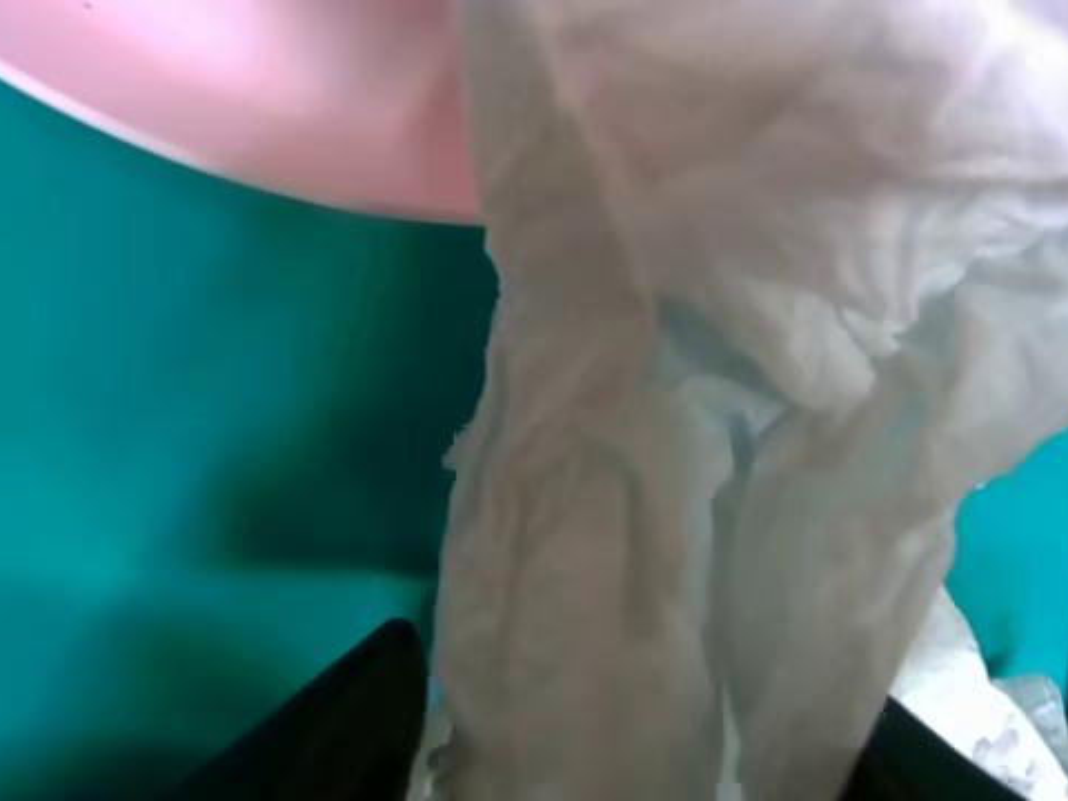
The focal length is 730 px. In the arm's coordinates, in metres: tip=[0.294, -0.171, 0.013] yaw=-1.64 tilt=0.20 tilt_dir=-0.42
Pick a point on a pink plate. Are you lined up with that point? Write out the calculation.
Pink plate: pixel (294, 92)
Going straight down, the gripper lands at: (593, 658)
Error right in the image: about -0.034 m
Error up in the image: about 0.070 m
Image right, in the arm's axes = (cos(yaw), sin(yaw)) = (cos(-1.64), sin(-1.64)) = (-0.069, -0.998)
Image up, in the arm's axes = (-sin(yaw), cos(yaw)) = (0.998, -0.069)
Move = error right * image right + error up * image up = -0.034 * (-0.069, -0.998) + 0.070 * (0.998, -0.069) = (0.072, 0.029) m
New position = tip + move = (0.294, -0.171) + (0.072, 0.029) = (0.366, -0.142) m
Length of the move = sqrt(0.072^2 + 0.029^2) = 0.078 m
Lined up (within 0.02 m)? 0.078 >= 0.02, so no
